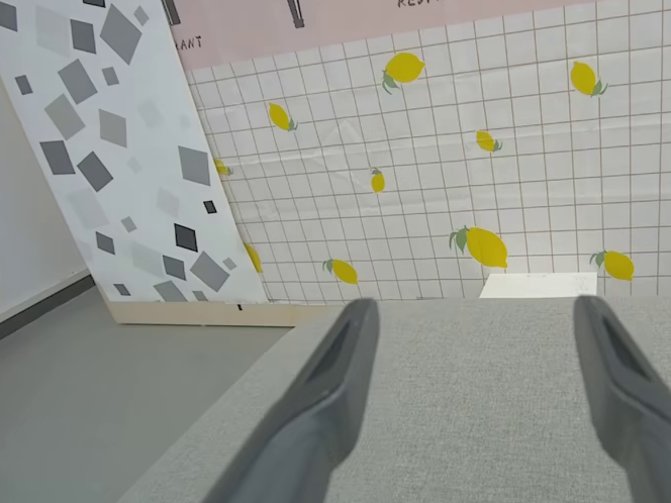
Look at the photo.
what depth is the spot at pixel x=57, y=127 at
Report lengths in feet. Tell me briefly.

4.4 feet from the camera.

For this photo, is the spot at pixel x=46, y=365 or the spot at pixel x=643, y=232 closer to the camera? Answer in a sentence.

The spot at pixel x=643, y=232 is nearer.

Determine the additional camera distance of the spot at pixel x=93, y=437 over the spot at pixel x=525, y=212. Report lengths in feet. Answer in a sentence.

The gap is 0.8 feet.

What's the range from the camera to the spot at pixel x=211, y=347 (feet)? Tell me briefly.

Roughly 4.4 feet.

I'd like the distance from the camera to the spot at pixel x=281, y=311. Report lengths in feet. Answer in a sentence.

The depth is 4.2 feet.

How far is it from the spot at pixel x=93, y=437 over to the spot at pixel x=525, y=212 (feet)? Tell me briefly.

Best guess: 3.3 feet.

